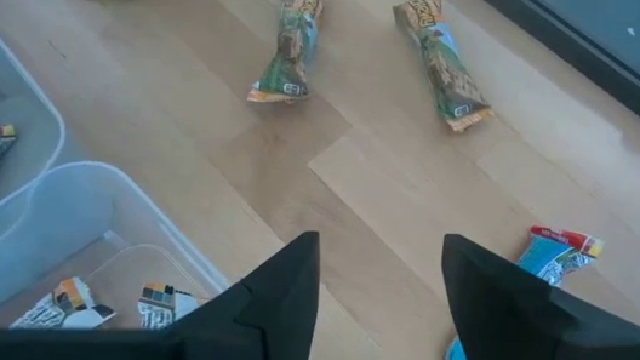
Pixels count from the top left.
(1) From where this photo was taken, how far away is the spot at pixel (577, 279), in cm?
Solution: 24.3 cm
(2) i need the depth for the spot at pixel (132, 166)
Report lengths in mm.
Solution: 261 mm
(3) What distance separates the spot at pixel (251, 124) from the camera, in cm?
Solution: 28.2 cm
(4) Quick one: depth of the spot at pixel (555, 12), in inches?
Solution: 13.3 in
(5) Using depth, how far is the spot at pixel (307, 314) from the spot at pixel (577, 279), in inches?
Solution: 9.2 in
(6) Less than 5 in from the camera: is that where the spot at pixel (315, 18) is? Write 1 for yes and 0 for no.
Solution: 0
